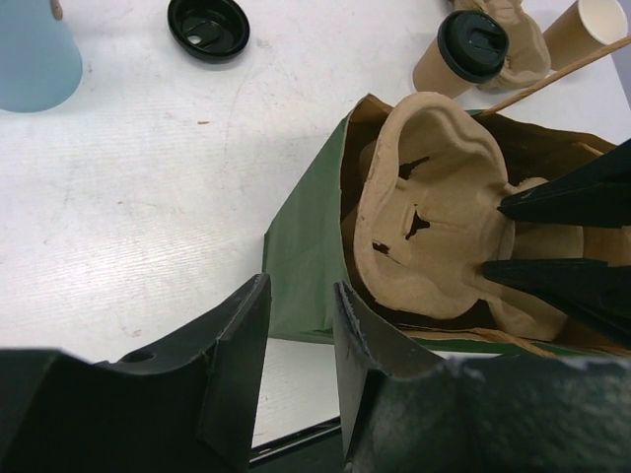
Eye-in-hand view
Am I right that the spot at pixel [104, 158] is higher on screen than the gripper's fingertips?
Yes.

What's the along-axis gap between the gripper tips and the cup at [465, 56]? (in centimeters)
34.8 centimeters more.

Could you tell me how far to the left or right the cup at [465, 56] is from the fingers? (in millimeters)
Maybe 168 millimeters right.

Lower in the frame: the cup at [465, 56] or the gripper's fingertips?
In the frame, the gripper's fingertips appear lower than the cup at [465, 56].

